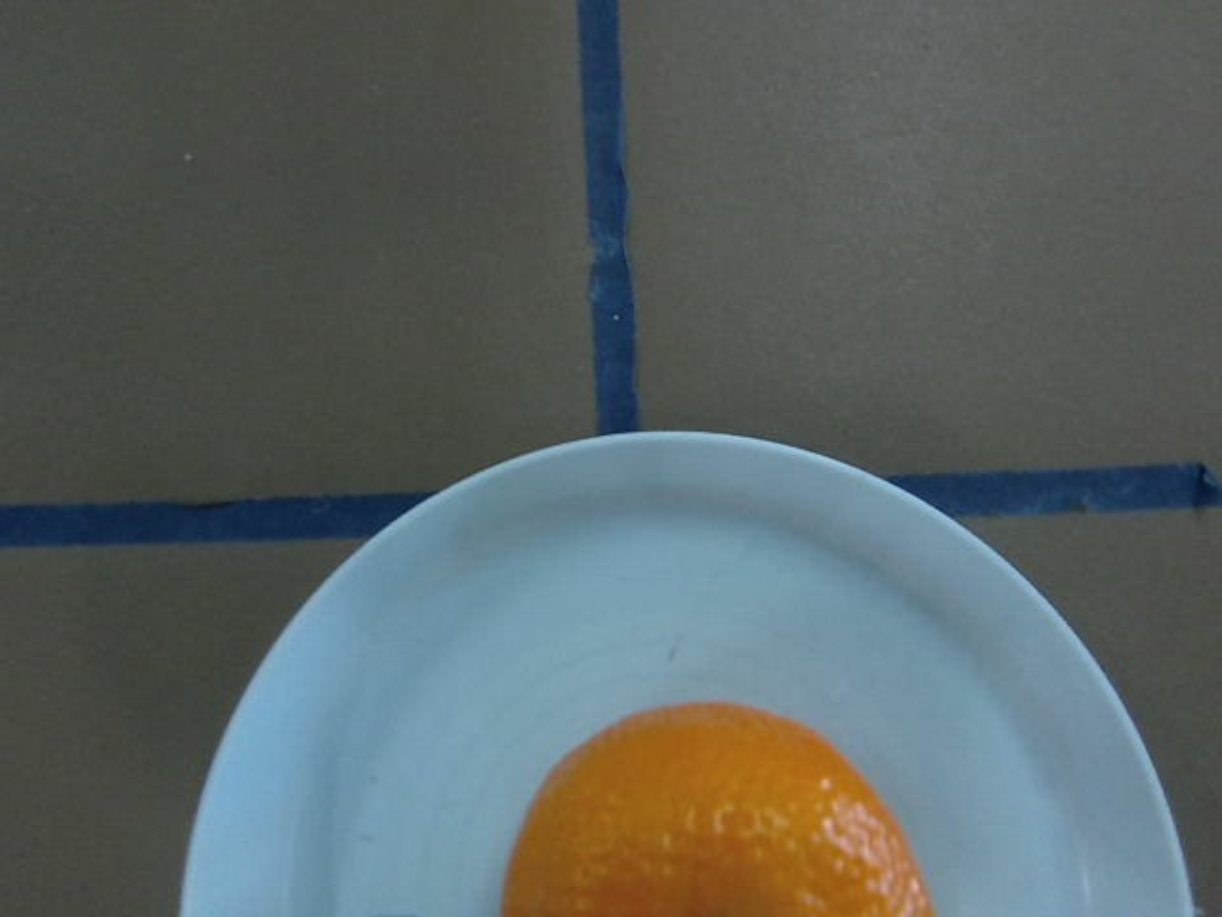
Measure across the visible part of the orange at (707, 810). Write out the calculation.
Physical size ~ 7.0 cm
Edges: (529, 810), (886, 810)
Apparent size = 886 - 529 = 357 px
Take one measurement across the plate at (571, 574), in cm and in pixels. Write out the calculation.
Physical size ~ 16.6 cm
Edges: (256, 675), (1102, 675)
Apparent size = 1102 - 256 = 846 px
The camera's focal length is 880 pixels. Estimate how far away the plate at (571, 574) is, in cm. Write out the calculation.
Depth = focal length * physical size / apparent size = 880 * 16.6 / 846 = 17.3 cm
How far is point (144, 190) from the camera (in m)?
0.22
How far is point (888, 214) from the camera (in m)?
0.21
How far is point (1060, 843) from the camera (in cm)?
17.4
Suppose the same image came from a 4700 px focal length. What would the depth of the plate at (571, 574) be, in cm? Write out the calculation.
Depth = focal length * physical size / apparent size = 4700 * 16.6 / 846 = 92.2 cm
